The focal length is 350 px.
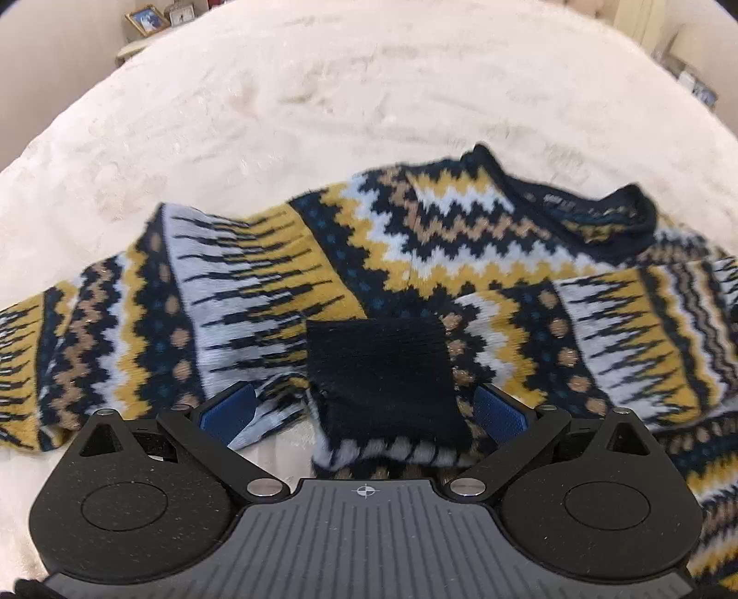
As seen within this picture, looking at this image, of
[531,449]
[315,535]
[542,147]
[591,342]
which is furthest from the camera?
[542,147]

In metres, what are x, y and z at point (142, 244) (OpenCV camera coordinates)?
(-0.131, -0.038, 0.167)

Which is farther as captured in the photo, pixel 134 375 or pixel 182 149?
pixel 182 149

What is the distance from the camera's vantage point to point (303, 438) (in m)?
0.137

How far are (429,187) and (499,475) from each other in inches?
7.54

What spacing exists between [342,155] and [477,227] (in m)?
0.114

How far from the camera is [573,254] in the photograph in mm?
195

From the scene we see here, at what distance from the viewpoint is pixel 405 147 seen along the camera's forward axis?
0.816 feet

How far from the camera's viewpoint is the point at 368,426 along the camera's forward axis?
129 mm

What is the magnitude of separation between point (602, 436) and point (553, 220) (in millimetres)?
183

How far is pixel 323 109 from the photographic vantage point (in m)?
0.279

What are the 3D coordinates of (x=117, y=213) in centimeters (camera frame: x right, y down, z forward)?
(-19.1, -7.4, 20.3)

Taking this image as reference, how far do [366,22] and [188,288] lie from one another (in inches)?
23.74

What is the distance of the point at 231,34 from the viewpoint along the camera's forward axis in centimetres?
43.2

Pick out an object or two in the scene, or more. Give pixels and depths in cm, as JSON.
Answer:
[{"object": "patterned sweater", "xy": [415, 257], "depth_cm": 18.4}, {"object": "navy cuff", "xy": [382, 373], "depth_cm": 13.9}, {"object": "cream bedspread", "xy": [322, 115], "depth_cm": 27.2}]

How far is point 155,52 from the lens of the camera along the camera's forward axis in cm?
42.8

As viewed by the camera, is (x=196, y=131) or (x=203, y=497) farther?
(x=196, y=131)

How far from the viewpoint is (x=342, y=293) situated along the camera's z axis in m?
0.169
